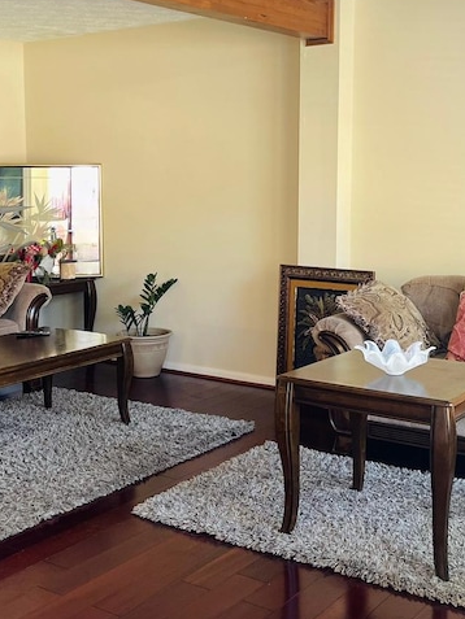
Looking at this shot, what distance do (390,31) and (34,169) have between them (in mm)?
2813

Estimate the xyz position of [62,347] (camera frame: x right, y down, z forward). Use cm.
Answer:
(-91, 20, 461)

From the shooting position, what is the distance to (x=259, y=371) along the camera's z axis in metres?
5.86

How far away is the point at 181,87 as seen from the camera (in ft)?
19.5

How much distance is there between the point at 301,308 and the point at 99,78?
2491 mm

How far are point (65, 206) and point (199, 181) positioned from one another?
1.09 meters

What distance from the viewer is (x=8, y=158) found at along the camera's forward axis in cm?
679

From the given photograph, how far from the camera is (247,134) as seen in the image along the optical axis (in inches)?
224

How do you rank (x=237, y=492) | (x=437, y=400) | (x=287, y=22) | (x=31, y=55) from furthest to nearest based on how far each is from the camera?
(x=31, y=55)
(x=287, y=22)
(x=237, y=492)
(x=437, y=400)

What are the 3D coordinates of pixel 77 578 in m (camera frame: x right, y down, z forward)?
(-0.54, 0.94, 3.07)

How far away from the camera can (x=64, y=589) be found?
2.98 meters

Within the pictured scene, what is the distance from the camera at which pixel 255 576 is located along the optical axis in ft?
10.0

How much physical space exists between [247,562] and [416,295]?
2143 mm

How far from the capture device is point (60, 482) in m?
3.91

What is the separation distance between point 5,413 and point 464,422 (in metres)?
2.59

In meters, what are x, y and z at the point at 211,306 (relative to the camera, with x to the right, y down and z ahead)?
(-0.15, -0.02, 6.04)

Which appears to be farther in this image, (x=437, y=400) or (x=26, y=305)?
(x=26, y=305)

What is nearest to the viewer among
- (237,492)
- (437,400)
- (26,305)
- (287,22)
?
(437,400)

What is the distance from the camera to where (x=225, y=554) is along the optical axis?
322cm

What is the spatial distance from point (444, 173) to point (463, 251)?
18.1 inches

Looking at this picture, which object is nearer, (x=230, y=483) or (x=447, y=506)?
(x=447, y=506)

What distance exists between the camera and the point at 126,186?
636 cm

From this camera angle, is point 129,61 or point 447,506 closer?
point 447,506
